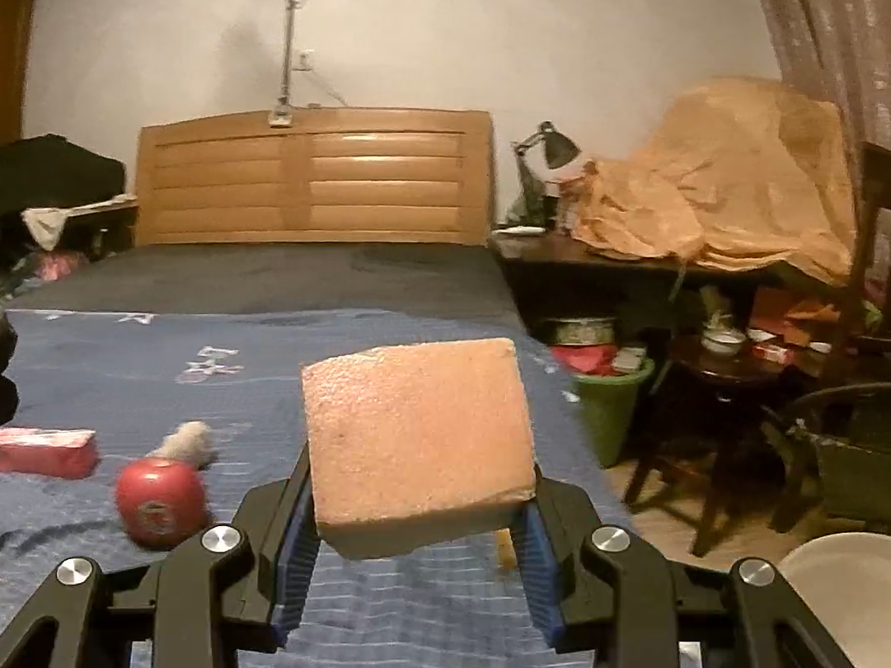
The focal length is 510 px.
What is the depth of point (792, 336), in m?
1.091
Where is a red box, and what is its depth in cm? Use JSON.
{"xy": [41, 450], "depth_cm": 39.5}
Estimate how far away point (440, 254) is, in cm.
170.2
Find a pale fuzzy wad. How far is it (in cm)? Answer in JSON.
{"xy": [185, 442], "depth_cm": 45.1}
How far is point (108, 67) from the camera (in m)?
1.820
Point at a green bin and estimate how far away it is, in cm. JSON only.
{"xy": [611, 411], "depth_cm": 123.8}
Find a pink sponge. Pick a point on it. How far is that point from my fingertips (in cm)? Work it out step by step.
Where the fingertips would meet: at (422, 454), depth ≈ 12.9 cm
Pink sponge: at (417, 436), depth ≈ 9.2 cm
Ahead = object depth − fingertip depth = 9.2 − 12.9 = -3.7 cm
Right of the fingertips ≈ -0.1 cm
Down from the fingertips ≈ -1.4 cm
Total distance = √(ahead² + right² + down²) = √((-3.7)² + (-0.1)² + (-1.4)²) = 4.0 cm
